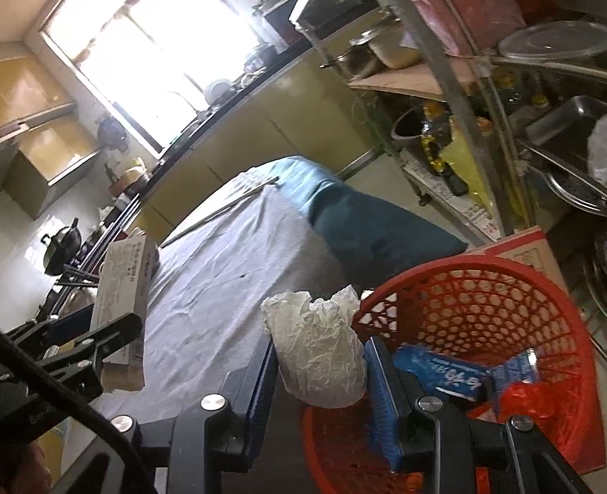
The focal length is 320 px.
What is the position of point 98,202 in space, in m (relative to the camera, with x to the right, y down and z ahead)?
(-1.616, -0.366, 2.075)

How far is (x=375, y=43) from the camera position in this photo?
63.0 cm

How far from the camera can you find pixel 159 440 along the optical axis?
0.063 metres

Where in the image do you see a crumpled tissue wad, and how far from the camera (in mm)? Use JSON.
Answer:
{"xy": [318, 353], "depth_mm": 107}

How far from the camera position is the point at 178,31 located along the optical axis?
1.719 metres

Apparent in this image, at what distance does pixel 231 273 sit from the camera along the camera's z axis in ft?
1.399

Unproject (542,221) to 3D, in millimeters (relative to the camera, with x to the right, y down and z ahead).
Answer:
(530, -64, 549)

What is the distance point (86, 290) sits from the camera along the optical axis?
0.674m

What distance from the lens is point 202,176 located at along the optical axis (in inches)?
66.11

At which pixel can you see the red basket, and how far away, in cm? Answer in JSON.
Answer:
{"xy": [491, 299], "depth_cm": 25.3}

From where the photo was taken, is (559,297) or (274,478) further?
(274,478)

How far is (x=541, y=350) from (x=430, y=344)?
132mm

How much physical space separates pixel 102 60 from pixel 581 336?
273.5 cm

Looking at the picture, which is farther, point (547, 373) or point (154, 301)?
point (154, 301)

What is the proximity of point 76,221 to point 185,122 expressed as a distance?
3.636ft

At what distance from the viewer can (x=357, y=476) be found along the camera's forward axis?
0.210 m

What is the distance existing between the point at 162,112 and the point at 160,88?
186mm

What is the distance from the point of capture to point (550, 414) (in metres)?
0.157

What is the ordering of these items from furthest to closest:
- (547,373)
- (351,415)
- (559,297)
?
(351,415) → (547,373) → (559,297)
